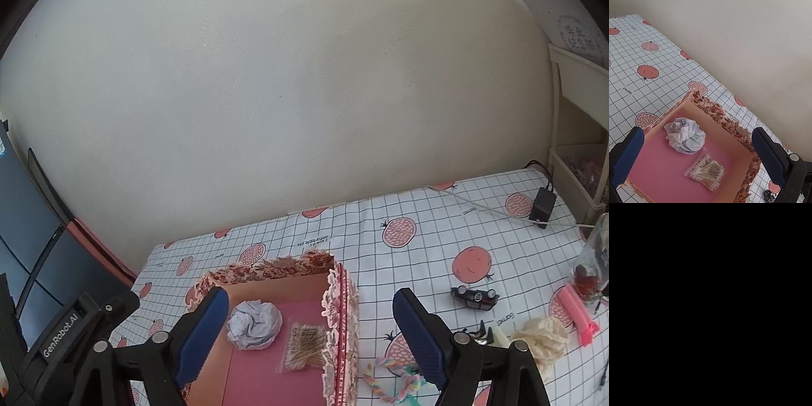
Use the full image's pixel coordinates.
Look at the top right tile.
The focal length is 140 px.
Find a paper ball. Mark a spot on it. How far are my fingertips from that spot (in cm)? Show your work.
Where the fingertips would meet: pixel (696, 126), depth ≈ 13.1 cm
Paper ball: pixel (685, 138), depth ≈ 28.1 cm
Forward = object depth − fingertip depth = 28.1 − 13.1 = 15.0 cm
Right of the fingertips ≈ -2.4 cm
Down from the fingertips ≈ 6.8 cm
Straight-line distance = √(forward² + right² + down²) = √(15.0² + (-2.4)² + 6.8²) = 16.6 cm
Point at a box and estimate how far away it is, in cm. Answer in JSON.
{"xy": [739, 131], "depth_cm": 29.6}
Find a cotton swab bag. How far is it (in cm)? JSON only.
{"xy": [706, 171], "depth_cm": 27.7}
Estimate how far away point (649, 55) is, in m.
0.485
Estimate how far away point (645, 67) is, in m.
0.438
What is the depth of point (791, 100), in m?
0.457
